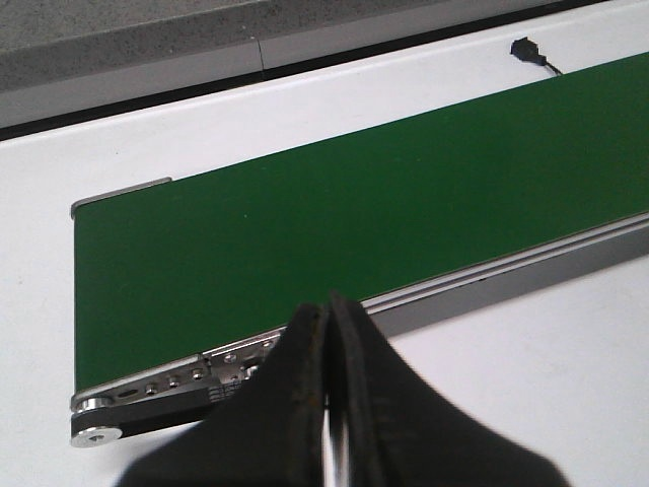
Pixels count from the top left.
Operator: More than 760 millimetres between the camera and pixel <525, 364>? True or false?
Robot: False
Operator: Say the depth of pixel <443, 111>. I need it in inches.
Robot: About 16.5 inches.
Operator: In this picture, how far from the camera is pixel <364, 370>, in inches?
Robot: Depth: 3.3 inches.
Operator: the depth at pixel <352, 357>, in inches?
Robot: Approximately 3.5 inches.
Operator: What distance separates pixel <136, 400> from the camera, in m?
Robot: It's roughly 0.303 metres from the lens.
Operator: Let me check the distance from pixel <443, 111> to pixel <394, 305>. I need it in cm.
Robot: Straight line: 18.0 centimetres.
